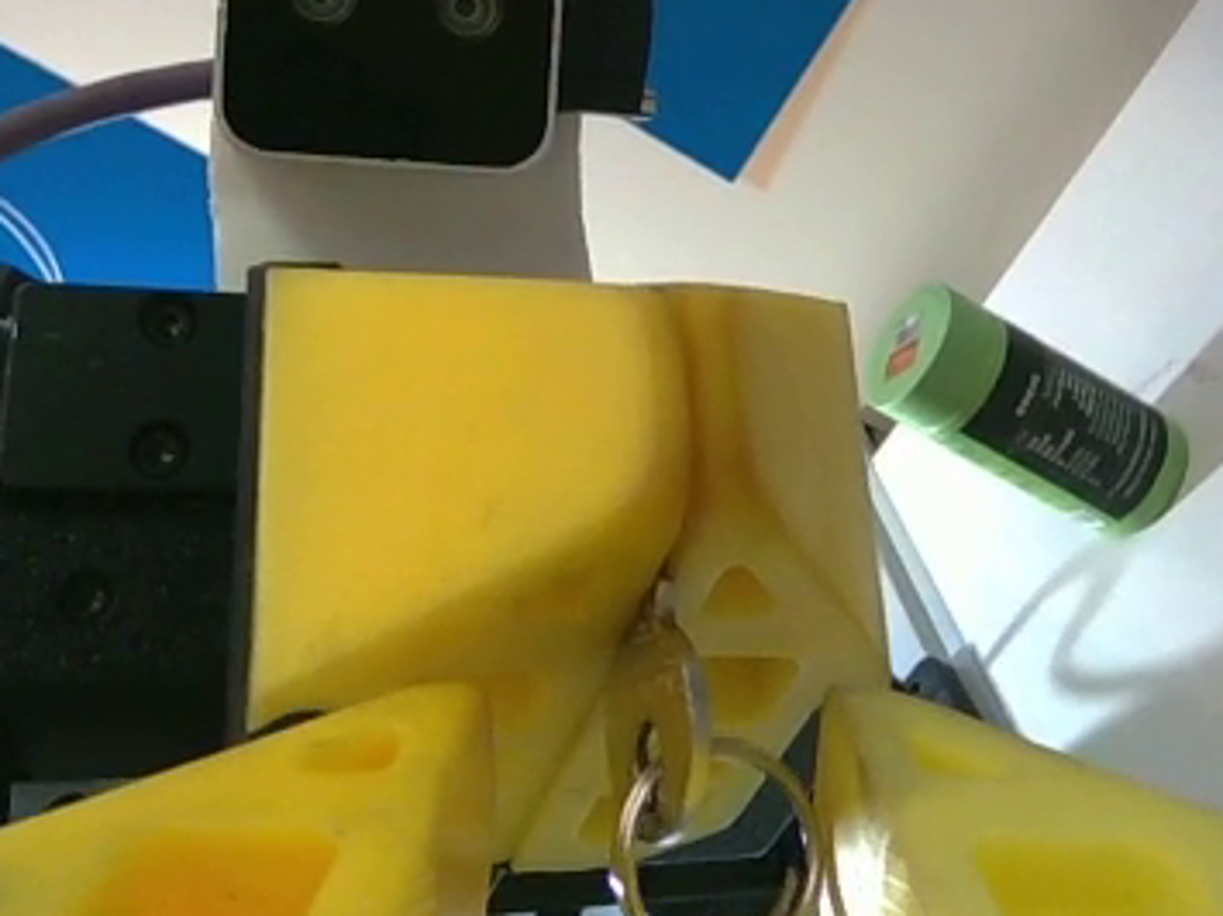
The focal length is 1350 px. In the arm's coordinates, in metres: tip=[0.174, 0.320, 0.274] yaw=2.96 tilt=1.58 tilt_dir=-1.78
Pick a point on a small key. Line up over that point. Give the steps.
Small key: at (656, 693)
Where the gripper would land: (656, 750)
Offset right in the image ≈ 0.003 m
Offset up in the image ≈ 0.003 m
Image right, in the arm's axes = (cos(yaw), sin(yaw)) = (cos(2.96), sin(2.96)) = (-0.984, 0.181)
Image up, in the arm's axes = (-sin(yaw), cos(yaw)) = (-0.181, -0.984)
Move = offset right × image right + offset up × image up = 0.003 × (-0.984, 0.181) + 0.003 × (-0.181, -0.984) = (-0.003, -0.002) m
Target = tip + move = (0.174, 0.320) + (-0.003, -0.002) = (0.171, 0.318) m
Length of the move = √((-0.003)² + (-0.002)²) = 0.004 m
Lined up already (within 0.02 m)? 0.004 < 0.02, so yes
